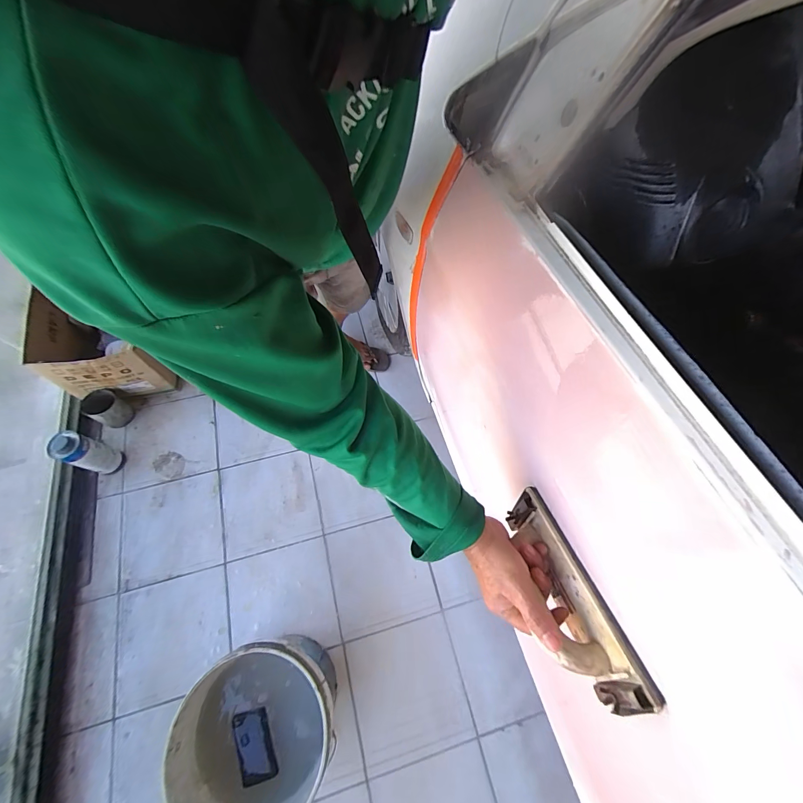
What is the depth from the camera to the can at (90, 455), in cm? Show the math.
Opposite edges: (48, 441), (123, 465)
Real size across the view ≈ 22.2 cm
Apparent size = √((123 - 48)² + (465 - 441)²) = 79 px
Focal length ≈ 350 px
Depth = focal length · real size / apparent size = 350 · 22.2 / 79 = 98.4 cm
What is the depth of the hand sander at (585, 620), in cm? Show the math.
Opposite edges: (519, 496), (652, 714)
Real size across the view ≈ 29.0 cm
Apparent size = √((652 - 519)² + (714 - 496)²) = 255 px
Depth = focal length · real size / apparent size = 350 · 29.0 / 255 = 39.8 cm
